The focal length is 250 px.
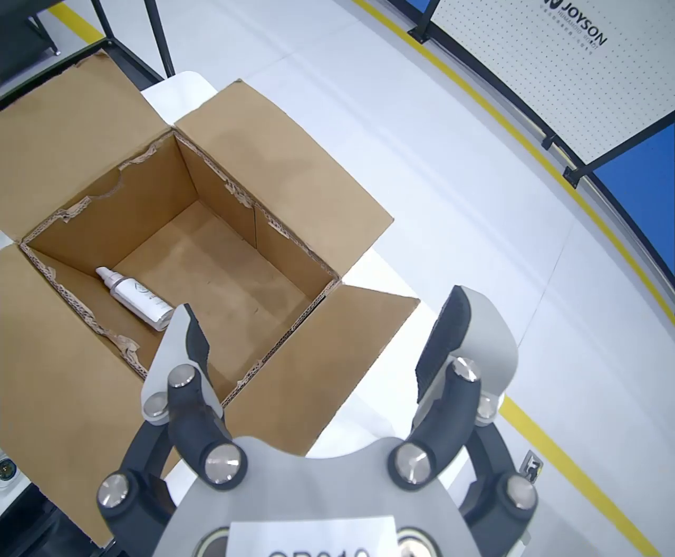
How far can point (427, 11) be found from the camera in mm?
1573

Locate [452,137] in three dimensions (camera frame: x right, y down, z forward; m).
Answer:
(0.770, -0.896, 1.587)

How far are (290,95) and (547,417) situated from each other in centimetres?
218.7

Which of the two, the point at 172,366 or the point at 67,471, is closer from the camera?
the point at 172,366

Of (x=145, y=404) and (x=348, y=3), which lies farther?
(x=348, y=3)

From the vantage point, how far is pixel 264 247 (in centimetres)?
43.0

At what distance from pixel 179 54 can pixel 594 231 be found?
111.47 inches

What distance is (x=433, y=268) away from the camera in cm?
130.6

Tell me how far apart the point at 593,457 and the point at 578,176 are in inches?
69.94

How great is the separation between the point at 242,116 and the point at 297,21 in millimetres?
1872

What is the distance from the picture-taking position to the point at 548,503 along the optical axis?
1.133 meters

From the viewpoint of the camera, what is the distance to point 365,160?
1.390 m

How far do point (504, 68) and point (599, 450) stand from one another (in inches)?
93.54

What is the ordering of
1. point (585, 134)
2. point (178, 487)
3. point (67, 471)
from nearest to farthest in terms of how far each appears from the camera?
1. point (67, 471)
2. point (178, 487)
3. point (585, 134)

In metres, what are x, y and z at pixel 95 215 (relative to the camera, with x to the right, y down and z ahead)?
(-0.312, -0.083, 0.325)

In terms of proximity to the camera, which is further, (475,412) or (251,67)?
(251,67)

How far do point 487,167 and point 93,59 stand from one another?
6.201 feet

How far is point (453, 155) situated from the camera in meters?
1.551

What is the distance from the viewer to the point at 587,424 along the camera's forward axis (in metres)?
1.301

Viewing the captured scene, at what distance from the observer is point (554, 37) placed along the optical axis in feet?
4.207

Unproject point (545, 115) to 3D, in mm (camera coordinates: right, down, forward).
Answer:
(1447, -1104, 1601)

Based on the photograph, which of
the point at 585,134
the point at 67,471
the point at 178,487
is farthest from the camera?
the point at 585,134

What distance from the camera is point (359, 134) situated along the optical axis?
1.428m
